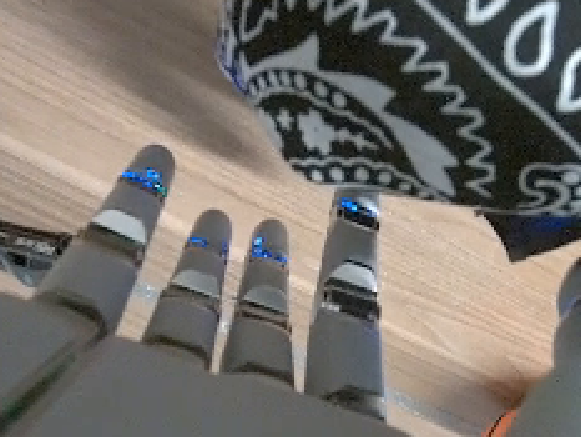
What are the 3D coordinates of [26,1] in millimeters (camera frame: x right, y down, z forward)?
(-91, -69, 205)

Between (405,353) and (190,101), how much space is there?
0.670 feet

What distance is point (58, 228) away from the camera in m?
0.32

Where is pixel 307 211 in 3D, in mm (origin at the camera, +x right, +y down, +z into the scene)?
(9, -3, 257)

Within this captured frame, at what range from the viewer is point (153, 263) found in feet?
1.06

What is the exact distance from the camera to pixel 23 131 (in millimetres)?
260

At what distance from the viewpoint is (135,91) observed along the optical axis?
226 mm

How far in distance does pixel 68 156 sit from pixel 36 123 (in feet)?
0.06

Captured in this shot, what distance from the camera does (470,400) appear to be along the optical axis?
379mm

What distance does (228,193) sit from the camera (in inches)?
10.34

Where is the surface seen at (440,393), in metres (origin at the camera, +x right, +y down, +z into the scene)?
(0.107, 0.115, 0.380)

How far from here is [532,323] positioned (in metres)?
0.29

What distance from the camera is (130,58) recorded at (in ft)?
0.70

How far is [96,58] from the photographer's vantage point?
218mm
